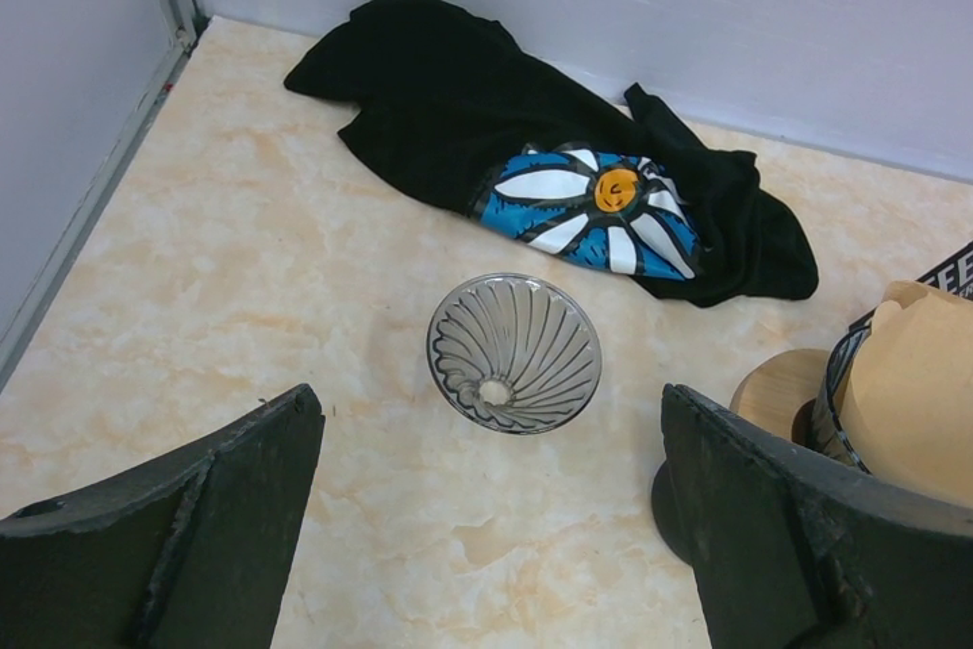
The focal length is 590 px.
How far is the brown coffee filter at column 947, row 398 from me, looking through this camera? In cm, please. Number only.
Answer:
22.3
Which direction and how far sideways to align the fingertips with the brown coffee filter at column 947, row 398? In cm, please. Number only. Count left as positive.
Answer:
-17.7
